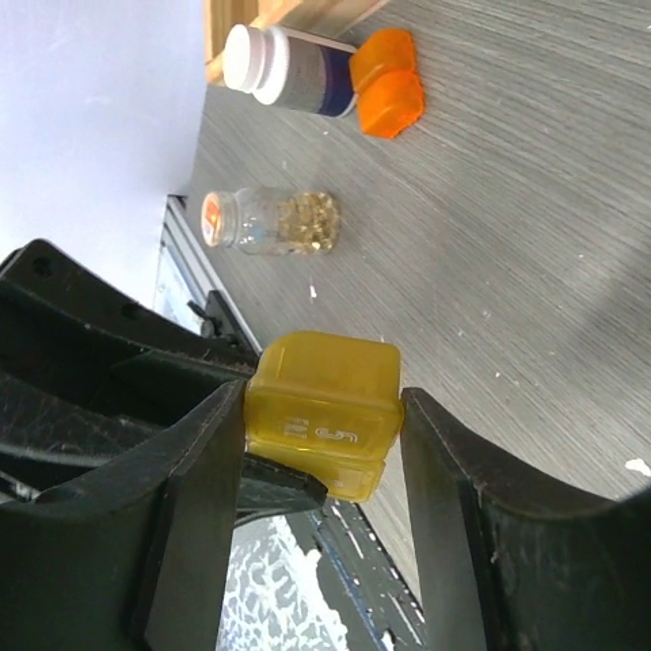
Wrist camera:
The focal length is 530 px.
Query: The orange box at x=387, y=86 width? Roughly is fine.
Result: 4 cm
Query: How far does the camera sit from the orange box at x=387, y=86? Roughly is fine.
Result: 32 cm
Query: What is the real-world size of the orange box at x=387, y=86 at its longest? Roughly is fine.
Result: 6 cm
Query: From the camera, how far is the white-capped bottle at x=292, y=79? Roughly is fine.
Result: 35 cm
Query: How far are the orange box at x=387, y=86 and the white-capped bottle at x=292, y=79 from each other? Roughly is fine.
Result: 7 cm
